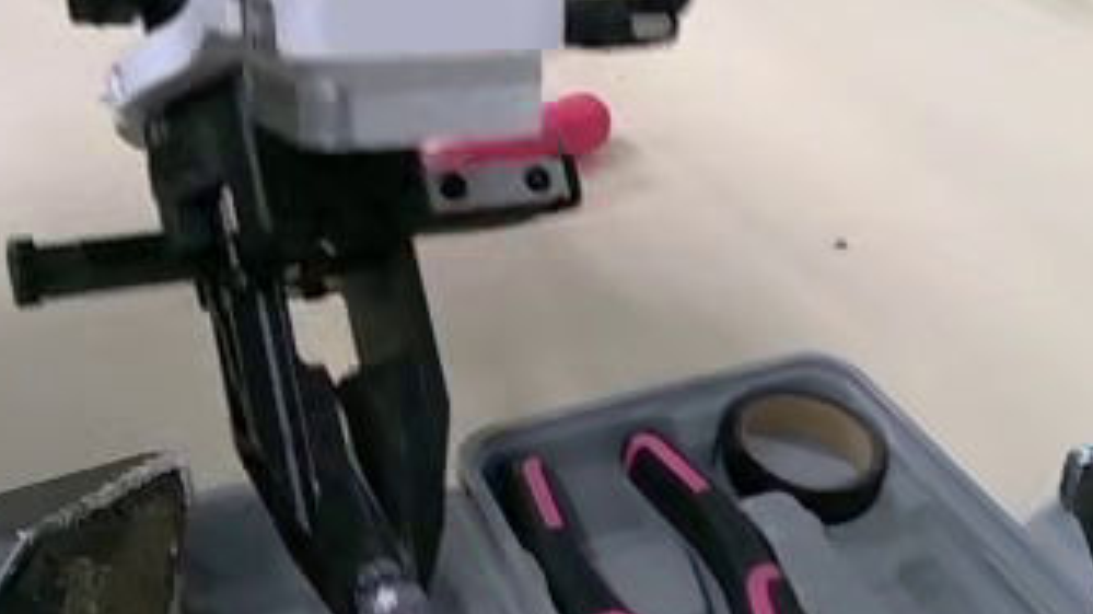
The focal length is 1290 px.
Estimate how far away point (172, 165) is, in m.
0.25
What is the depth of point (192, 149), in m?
0.24
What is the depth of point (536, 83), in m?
0.20
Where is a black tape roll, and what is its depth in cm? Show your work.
Location: (809, 448)
Opposite edges: (719, 423), (881, 479)
Span in the image = √((881 - 719)² + (479 - 423)²) = 171 px
Real span ≈ 4.2 cm
Distance from the camera = focal length × real span / span in the image = 1290 × 4.2 / 171 = 31.7 cm
